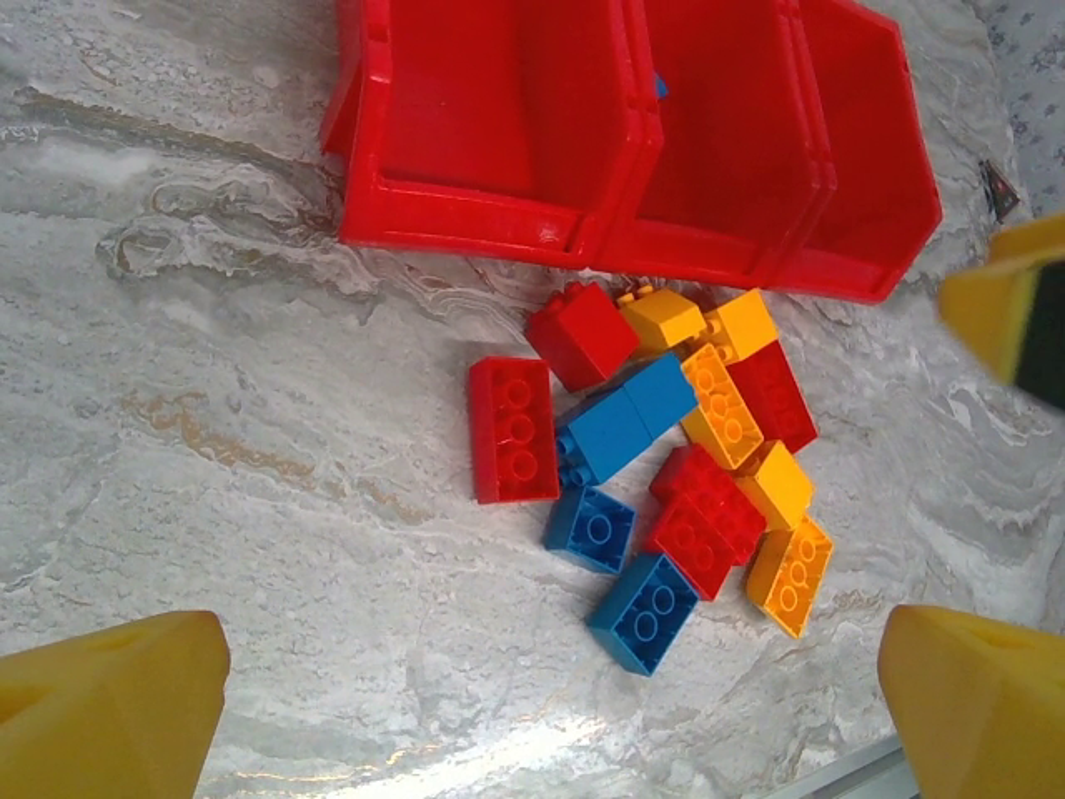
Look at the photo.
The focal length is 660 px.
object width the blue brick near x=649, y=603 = 0.051 m
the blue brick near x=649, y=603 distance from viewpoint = 0.308 m
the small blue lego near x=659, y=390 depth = 0.322 m
